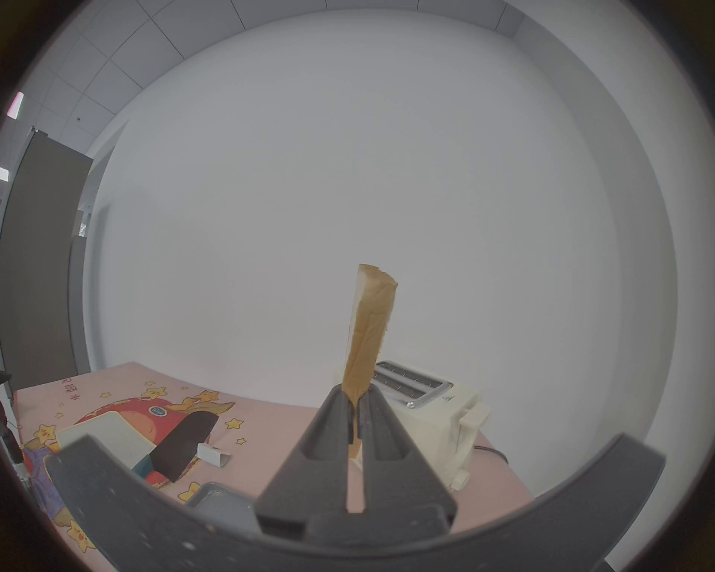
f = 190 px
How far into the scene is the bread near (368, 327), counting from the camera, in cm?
6.6
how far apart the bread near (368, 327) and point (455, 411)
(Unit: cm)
19.4
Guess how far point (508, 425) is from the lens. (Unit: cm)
38.0
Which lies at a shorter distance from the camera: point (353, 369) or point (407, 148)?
point (353, 369)
